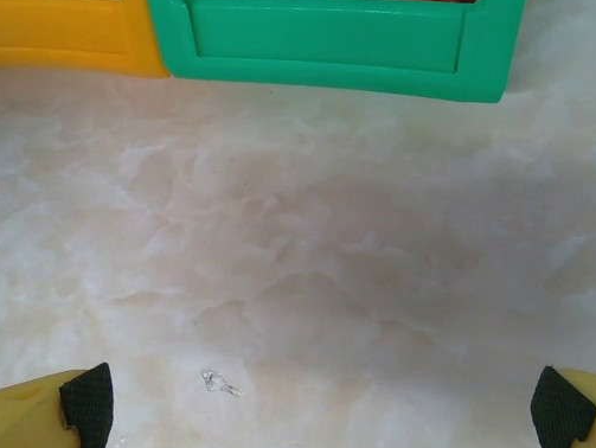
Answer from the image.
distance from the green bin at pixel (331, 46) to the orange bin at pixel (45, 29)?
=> 11.9 centimetres
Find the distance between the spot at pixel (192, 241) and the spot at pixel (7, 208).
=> 10.2 centimetres
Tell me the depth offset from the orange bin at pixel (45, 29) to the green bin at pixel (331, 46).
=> -3.6 centimetres
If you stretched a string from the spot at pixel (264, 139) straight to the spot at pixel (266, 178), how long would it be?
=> 1.7 centimetres
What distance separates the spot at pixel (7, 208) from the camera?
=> 22.5 centimetres
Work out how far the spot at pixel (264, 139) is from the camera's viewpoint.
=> 19.2 centimetres
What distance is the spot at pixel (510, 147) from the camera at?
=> 16.2 centimetres
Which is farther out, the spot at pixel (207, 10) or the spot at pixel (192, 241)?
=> the spot at pixel (192, 241)
